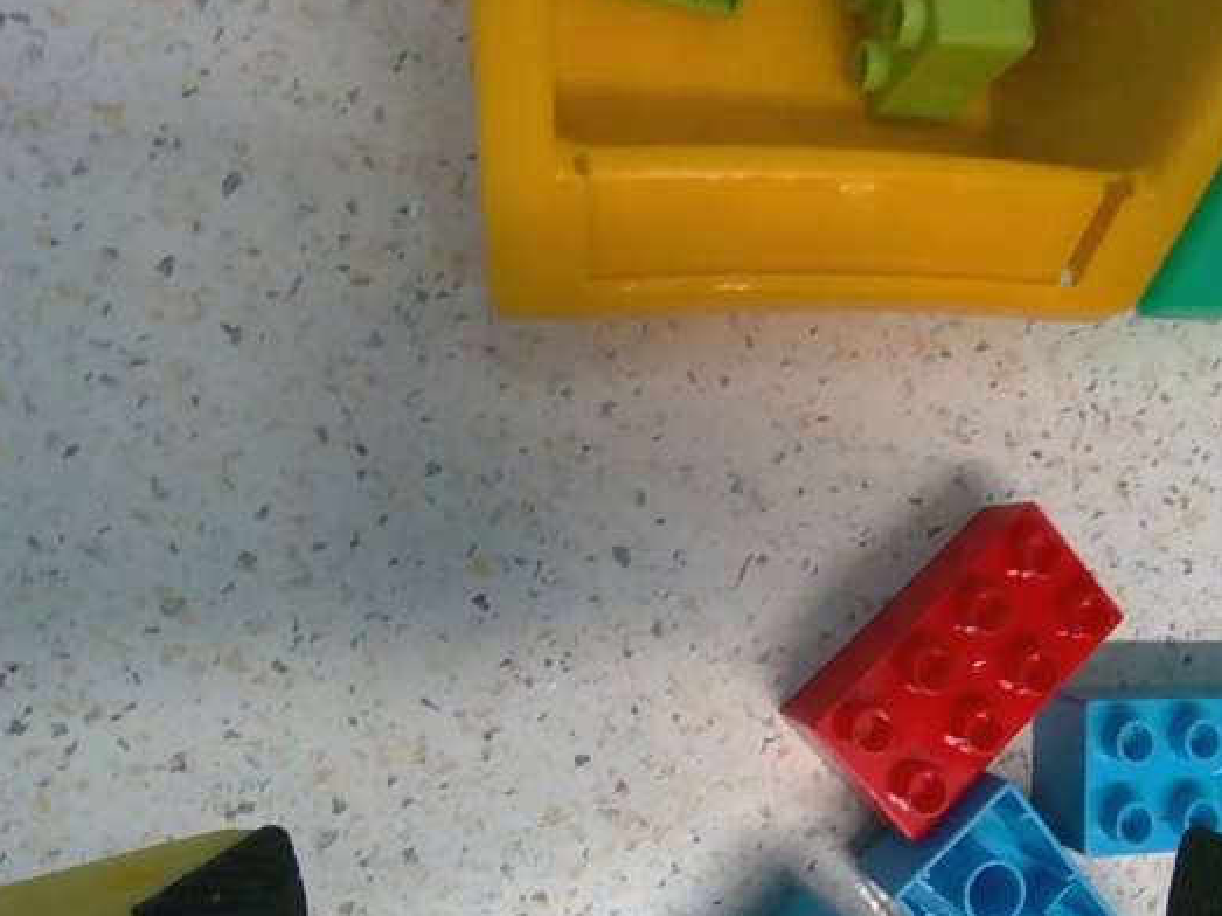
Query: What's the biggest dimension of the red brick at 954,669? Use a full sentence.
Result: Physically, the red brick at 954,669 is about 64 mm in length.
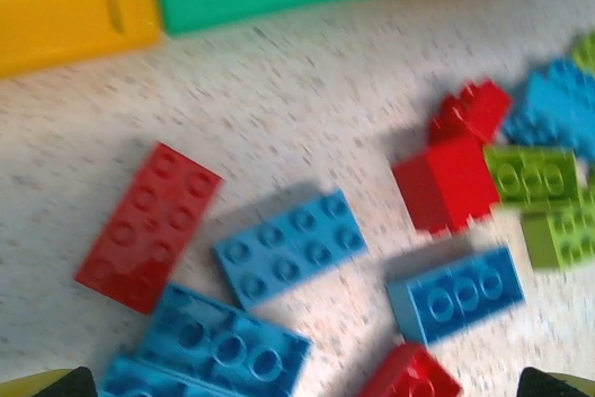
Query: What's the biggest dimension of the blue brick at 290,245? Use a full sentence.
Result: Physically, the blue brick at 290,245 is about 63 mm in length.
